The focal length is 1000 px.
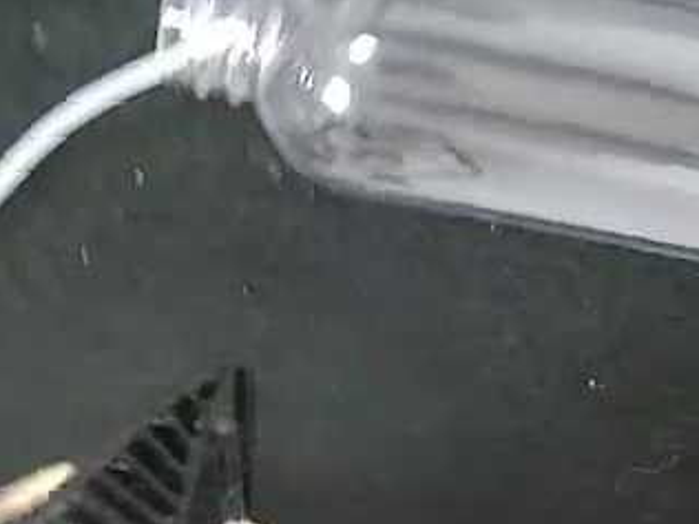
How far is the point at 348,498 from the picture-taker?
236 mm

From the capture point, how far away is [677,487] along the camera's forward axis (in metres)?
0.221

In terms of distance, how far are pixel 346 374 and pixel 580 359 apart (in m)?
0.049

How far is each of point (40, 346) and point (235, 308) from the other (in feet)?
0.150

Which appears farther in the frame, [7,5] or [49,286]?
[49,286]

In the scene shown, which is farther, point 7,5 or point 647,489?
point 647,489

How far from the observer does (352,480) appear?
0.232 meters

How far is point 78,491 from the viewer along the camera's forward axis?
10.5 centimetres

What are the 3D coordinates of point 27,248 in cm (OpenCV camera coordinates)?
(-6.5, -0.3, 20.4)

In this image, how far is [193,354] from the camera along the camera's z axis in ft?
0.708

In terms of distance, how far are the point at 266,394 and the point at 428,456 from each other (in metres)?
0.039

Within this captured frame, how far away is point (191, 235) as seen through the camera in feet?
0.648

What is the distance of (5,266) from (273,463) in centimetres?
7.4

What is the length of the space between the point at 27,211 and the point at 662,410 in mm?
135

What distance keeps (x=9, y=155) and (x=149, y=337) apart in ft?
0.156

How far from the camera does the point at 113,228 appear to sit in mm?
199

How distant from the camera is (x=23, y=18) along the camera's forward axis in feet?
0.576

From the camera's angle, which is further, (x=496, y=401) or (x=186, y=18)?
(x=496, y=401)

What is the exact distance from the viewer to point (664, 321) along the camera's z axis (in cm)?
19.6

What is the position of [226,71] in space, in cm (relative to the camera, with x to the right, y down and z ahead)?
(-2.1, -3.3, 17.5)

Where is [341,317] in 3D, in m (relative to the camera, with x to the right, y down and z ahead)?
(-0.002, 0.011, 0.205)
